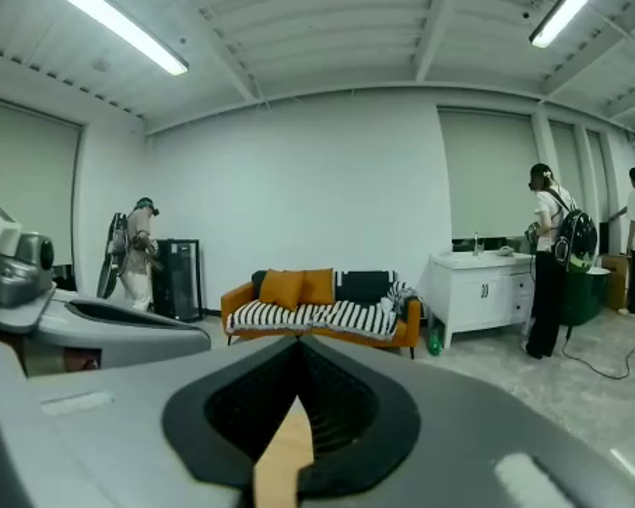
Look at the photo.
- depth reading for point (470, 150): 1.97 m
- point (274, 202) ↔ point (439, 118) distance: 2.14 m
- viewer distance to point (316, 156): 2.12 m
- camera depth of point (456, 318): 1.65 m
